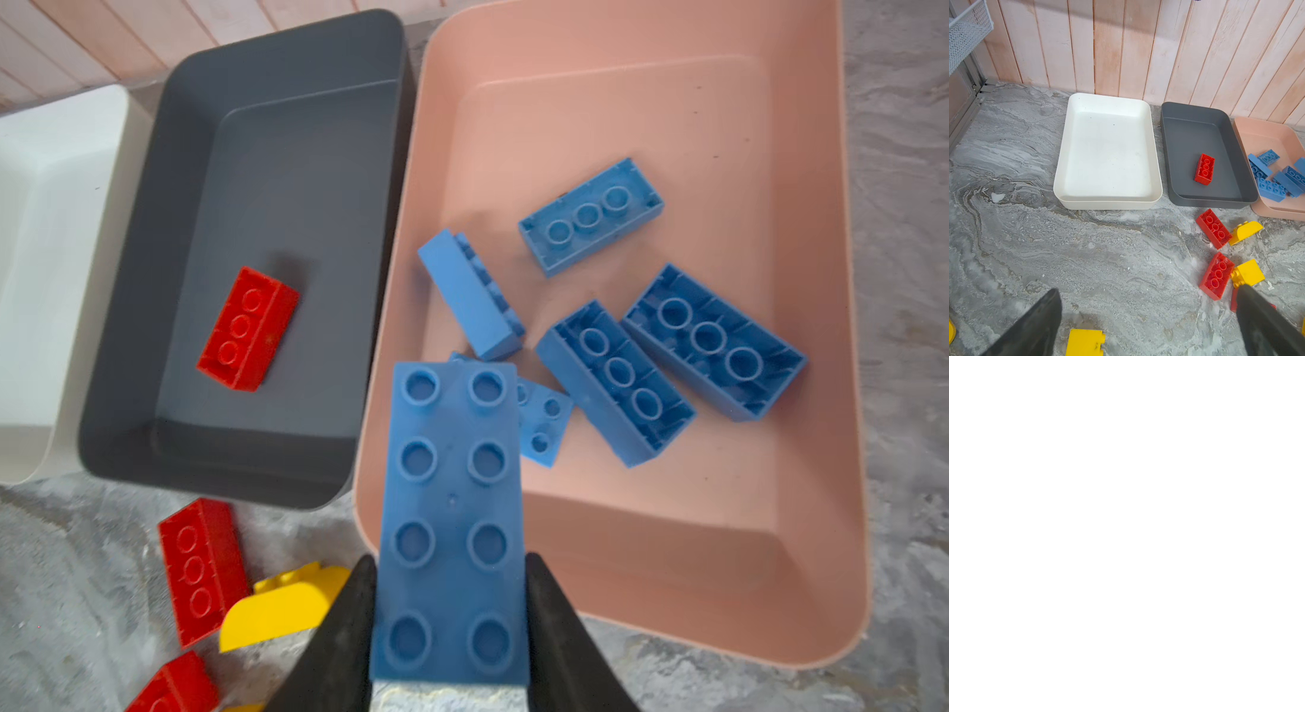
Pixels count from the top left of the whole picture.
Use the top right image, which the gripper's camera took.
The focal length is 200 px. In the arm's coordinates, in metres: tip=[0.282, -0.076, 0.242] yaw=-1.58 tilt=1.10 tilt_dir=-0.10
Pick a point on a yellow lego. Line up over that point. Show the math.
Yellow lego: pixel (1084, 342)
Where the gripper would land: (1116, 326)
Error right in the picture ≈ -0.039 m
Error up in the picture ≈ -0.016 m
Picture right, in the arm's axes = (cos(yaw), sin(yaw)) = (cos(-1.58), sin(-1.58)) = (-0.009, -1.000)
Picture up, in the arm's axes = (-sin(yaw), cos(yaw)) = (1.000, -0.009)
Move = error right · picture right + error up · picture up = -0.039 · (-0.009, -1.000) + (-0.016) · (1.000, -0.009) = (-0.016, 0.039) m
Goal = tip + move = (0.282, -0.076) + (-0.016, 0.039) = (0.266, -0.037) m
Length of the move = √((-0.016)² + 0.039²) = 0.042 m
Lined up already (within 0.02 m)? 0.042 ≥ 0.02, so no
